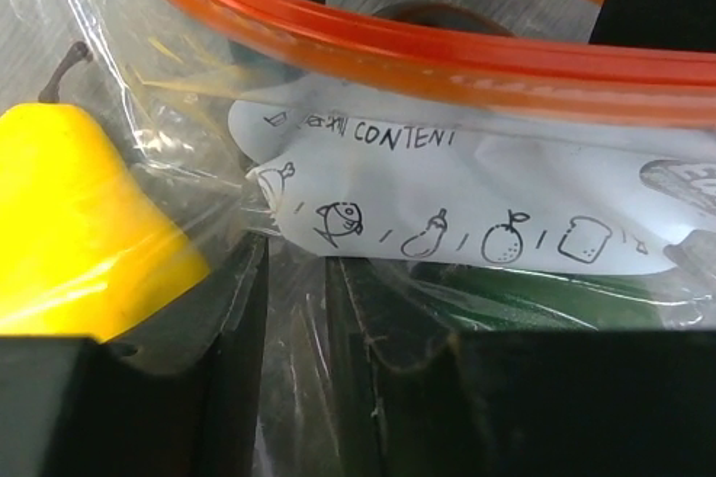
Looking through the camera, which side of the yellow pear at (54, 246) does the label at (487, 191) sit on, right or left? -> right
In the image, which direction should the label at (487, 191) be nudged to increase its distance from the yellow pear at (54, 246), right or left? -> right
